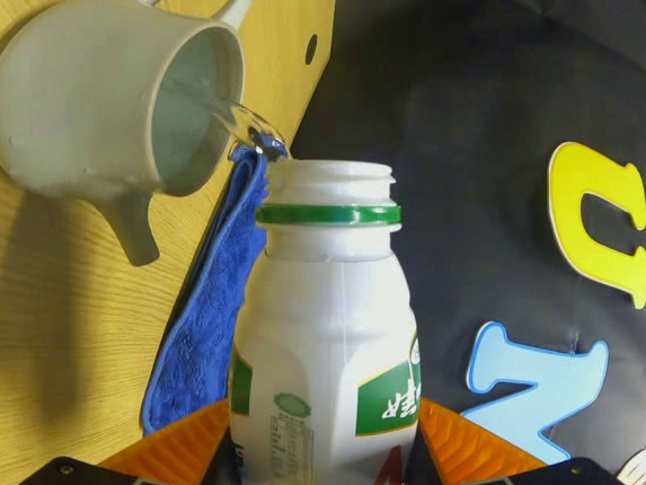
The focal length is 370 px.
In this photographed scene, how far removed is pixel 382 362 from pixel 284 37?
17.60 inches

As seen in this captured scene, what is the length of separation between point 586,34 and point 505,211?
650mm

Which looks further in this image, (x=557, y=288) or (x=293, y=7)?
(x=557, y=288)

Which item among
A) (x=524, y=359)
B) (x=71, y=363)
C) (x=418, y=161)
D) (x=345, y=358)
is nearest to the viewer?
(x=345, y=358)

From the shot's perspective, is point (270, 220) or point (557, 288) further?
point (557, 288)

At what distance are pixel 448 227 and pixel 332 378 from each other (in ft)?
1.540

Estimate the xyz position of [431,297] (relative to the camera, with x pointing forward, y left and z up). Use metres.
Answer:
(0.473, -0.149, -0.085)

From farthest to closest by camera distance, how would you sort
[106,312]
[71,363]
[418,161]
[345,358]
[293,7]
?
[418,161]
[293,7]
[106,312]
[71,363]
[345,358]

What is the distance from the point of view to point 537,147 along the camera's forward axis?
0.548m

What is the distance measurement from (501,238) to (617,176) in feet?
1.166

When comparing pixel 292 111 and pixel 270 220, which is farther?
pixel 292 111

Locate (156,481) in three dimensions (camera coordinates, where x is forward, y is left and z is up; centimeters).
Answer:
(6.2, 4.1, -6.6)

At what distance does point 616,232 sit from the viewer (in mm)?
509

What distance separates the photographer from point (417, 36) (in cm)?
58.4

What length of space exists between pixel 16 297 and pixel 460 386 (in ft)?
1.640

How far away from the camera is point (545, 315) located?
463 mm

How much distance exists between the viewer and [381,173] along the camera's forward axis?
0.086 m

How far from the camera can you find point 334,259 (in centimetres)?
8.1

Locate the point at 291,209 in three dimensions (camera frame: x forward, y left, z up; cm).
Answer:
(8.2, 0.7, 0.9)

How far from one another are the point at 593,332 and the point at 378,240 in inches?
23.61

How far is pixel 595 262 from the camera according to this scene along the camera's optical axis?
0.489 meters

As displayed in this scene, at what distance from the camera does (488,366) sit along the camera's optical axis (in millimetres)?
441

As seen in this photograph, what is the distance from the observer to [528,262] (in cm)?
48.8
